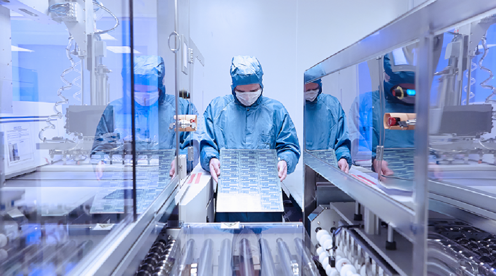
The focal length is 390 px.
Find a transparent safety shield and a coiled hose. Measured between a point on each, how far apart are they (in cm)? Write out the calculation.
Transparent safety shield: at (395, 121), depth ≈ 163.2 cm
Coiled hose: at (60, 92), depth ≈ 185.4 cm
Difference in the image plane ≈ 153.8 cm
Depth difference = 185.4 - 163.2 = 22.2 cm
Total distance = √(difference in the image plane² + depth difference²) = √(153.8² + 22.2²) = 155.4 cm
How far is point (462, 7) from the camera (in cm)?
121.4
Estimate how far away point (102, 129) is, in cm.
216.7
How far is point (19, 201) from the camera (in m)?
1.859
